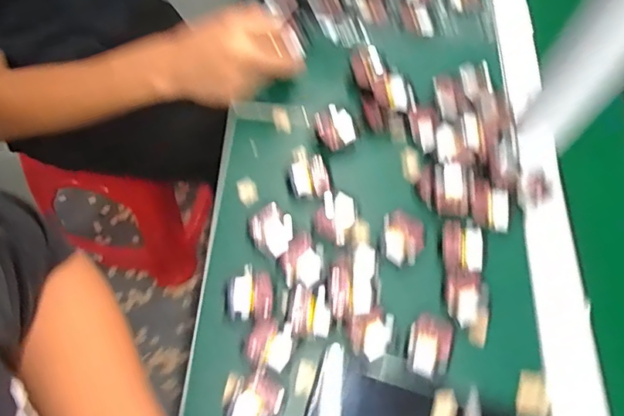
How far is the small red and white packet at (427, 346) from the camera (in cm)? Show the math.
Edges: (429, 313), (429, 379)
Physical span ≈ 5.5 cm
Span in the image = 379 − 313 = 66 px
Focal length ≈ 520 px
Distance from the camera = focal length × physical span ÷ span in the image = 520 × 5.5 ÷ 66 = 43.3 cm
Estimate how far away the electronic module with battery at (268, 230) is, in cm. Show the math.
Edges: (252, 215), (287, 250)
Physical span ≈ 4.5 cm
Span in the image = √((287 − 252)² + (250 − 215)²) = 49 px
Distance from the camera = focal length × physical span ÷ span in the image = 520 × 4.5 ÷ 49 = 47.8 cm
